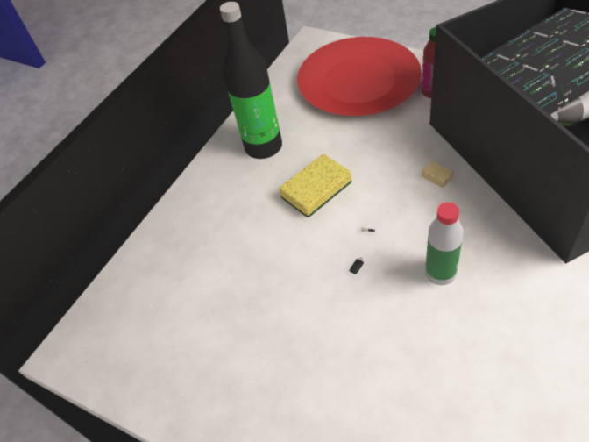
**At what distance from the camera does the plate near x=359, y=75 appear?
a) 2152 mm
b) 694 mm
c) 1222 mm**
c) 1222 mm

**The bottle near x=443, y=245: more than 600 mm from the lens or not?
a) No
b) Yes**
b) Yes

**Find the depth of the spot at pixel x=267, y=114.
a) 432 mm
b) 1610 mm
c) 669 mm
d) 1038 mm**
d) 1038 mm

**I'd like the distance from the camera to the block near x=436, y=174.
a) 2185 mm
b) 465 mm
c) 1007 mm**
c) 1007 mm

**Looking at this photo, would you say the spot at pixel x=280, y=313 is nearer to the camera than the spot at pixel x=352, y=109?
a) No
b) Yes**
b) Yes

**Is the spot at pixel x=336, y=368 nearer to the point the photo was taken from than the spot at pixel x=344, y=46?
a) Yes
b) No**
a) Yes

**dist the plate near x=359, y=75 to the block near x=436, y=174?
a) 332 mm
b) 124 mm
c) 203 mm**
a) 332 mm

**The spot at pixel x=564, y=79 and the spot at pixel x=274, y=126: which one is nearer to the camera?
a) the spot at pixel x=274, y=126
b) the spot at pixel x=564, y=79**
b) the spot at pixel x=564, y=79

